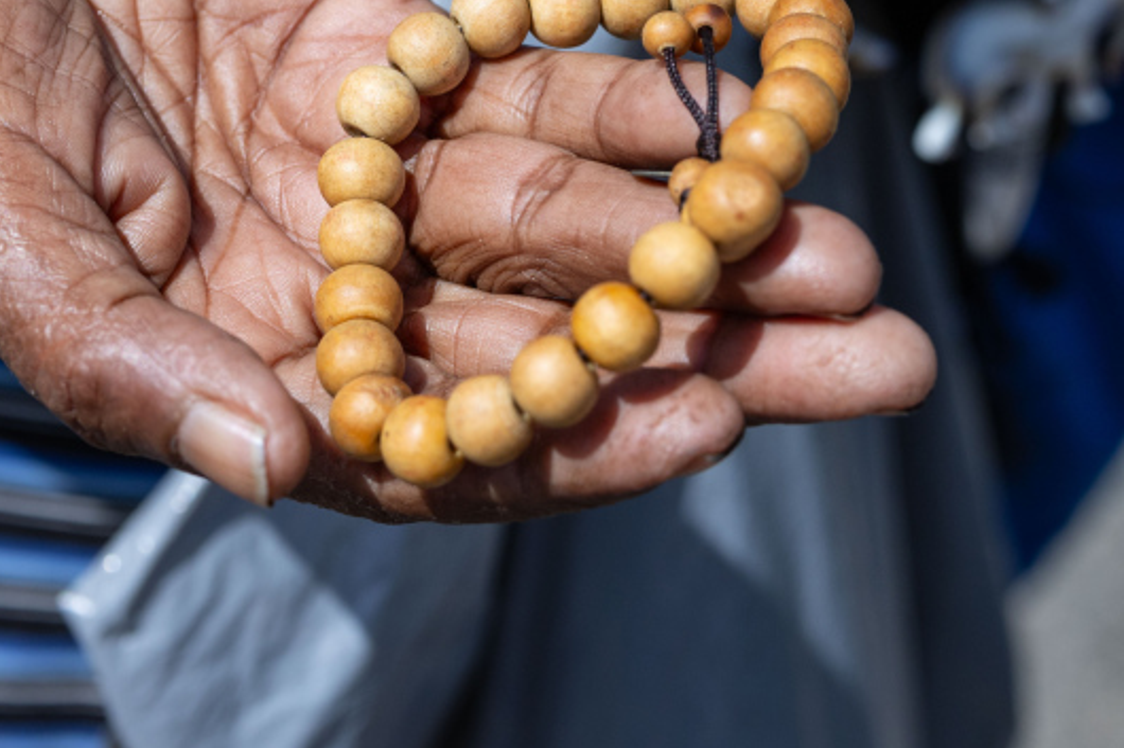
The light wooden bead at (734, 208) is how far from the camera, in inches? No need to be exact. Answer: 8 inches.
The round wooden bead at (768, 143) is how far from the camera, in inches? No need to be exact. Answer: 8 inches.
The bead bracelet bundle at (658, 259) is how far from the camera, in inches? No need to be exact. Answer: 8 inches.
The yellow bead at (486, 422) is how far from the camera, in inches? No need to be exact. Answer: 8 inches.
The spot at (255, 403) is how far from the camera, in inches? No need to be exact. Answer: 8 inches.
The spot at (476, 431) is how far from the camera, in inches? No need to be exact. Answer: 8 inches.
